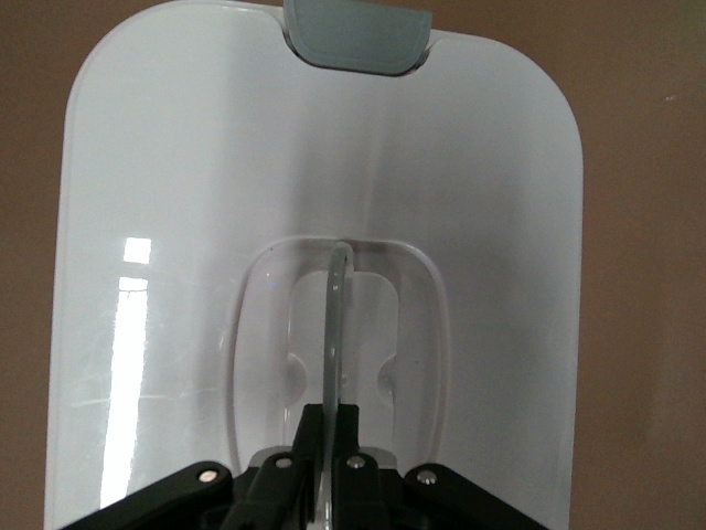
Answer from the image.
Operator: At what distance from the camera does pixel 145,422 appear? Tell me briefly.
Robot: In this image, the depth of pixel 145,422 is roughly 18.0 centimeters.
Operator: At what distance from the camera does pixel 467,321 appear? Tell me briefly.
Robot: In this image, the depth of pixel 467,321 is roughly 20.3 centimeters.
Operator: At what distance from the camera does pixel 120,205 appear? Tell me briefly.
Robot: In this image, the depth of pixel 120,205 is roughly 18.0 centimeters.
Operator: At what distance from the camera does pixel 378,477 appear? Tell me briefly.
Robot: In this image, the depth of pixel 378,477 is roughly 11.3 centimeters.
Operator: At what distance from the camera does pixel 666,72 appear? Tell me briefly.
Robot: In this image, the depth of pixel 666,72 is roughly 40.4 centimeters.
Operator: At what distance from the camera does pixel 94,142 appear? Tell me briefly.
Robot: In this image, the depth of pixel 94,142 is roughly 17.8 centimeters.
